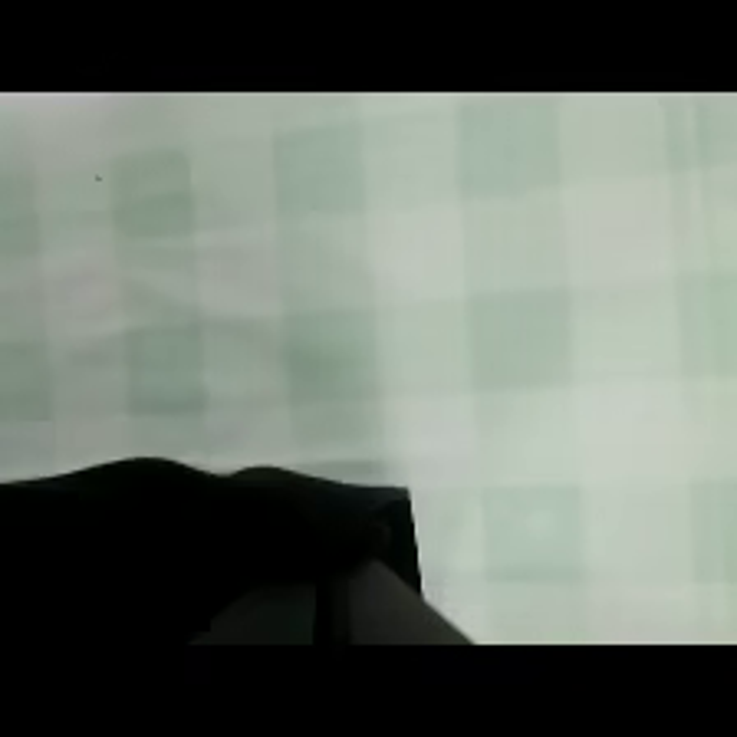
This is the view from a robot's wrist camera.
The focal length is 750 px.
Prompt: If I'm looking through this camera, how far away is the spot at pixel (639, 445)? Report lengths in mm. Format: JSON
Response: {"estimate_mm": 310}

Prompt: I'd like the distance from the camera to the spot at pixel (534, 258). Report lengths in mm. Format: JSON
Response: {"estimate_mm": 315}

Prompt: Estimate depth: the spot at pixel (363, 126). Report lengths in mm. Format: JSON
Response: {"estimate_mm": 328}

Prompt: Which is farther away in this picture, the spot at pixel (54, 314) or the spot at pixel (659, 350)? Format: JSON
Response: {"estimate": "spot at pixel (54, 314)"}

Prompt: So how far away from us is the spot at pixel (396, 304) in this picture? Report lengths in mm. Format: JSON
Response: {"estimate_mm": 328}

Prompt: If you measured straight from the spot at pixel (534, 258) to the spot at pixel (659, 350) with a ruler, what would you get? Report lengths in mm. Format: JSON
Response: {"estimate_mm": 63}

Prompt: How much distance lies between the spot at pixel (363, 126) and the spot at pixel (54, 314), point to point? Report lengths in mm. Format: JSON
Response: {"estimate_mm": 170}

